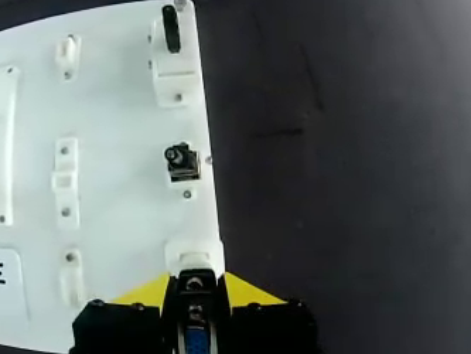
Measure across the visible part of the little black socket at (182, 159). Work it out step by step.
Physical size ≈ 2.1 cm
Edge pixels: (178, 143), (187, 180)
Size in the image = √((187 - 178)² + (180 - 143)²) = 38 px
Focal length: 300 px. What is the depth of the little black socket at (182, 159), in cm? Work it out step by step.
Depth = focal length × physical size / size in the image = 300 × 2.1 / 38 = 16.6 cm
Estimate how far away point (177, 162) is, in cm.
16.5
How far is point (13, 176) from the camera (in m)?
0.176
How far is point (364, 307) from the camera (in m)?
0.187
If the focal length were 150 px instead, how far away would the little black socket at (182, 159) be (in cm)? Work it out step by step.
Depth = focal length × physical size / size in the image = 150 × 2.1 / 38 = 8.3 cm
